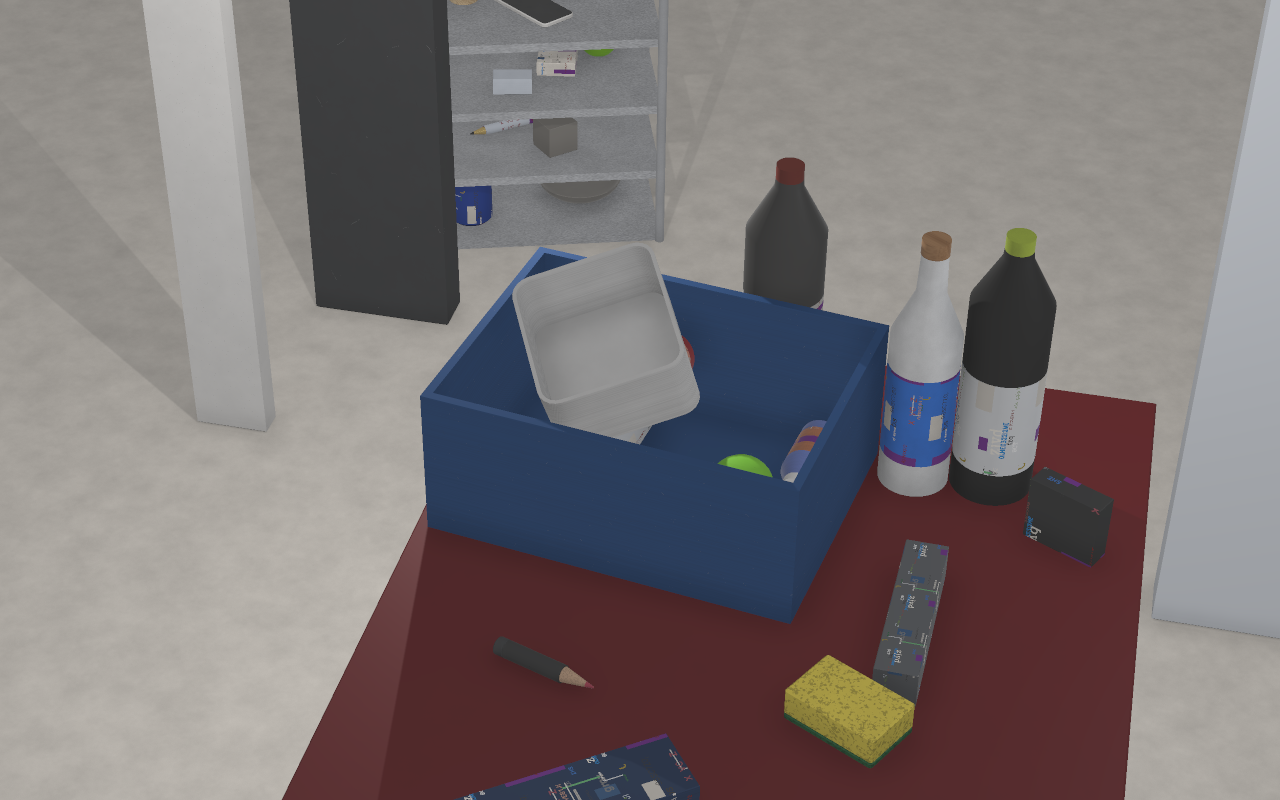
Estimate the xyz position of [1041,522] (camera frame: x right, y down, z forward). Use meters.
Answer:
(0.415, 0.127, 2.344)

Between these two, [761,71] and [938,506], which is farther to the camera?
[761,71]

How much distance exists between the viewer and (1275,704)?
3278 mm

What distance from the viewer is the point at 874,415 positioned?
7.923 feet

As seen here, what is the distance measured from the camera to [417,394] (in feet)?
12.678

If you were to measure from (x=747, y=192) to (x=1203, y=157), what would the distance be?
931mm

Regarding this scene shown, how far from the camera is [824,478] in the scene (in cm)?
224.8

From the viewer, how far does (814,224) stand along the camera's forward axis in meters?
2.385

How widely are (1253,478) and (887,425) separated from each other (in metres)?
1.044

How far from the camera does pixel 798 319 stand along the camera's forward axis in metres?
2.407

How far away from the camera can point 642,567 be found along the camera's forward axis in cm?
228.7

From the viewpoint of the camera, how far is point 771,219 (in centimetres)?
237.9

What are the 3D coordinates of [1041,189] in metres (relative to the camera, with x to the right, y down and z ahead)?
(0.785, -0.412, 4.430)

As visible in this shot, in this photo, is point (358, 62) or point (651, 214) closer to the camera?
point (358, 62)

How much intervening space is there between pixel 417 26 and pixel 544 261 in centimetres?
130.3

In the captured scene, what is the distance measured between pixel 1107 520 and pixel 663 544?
1.499ft

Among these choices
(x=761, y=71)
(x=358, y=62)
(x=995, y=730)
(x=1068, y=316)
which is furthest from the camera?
(x=761, y=71)
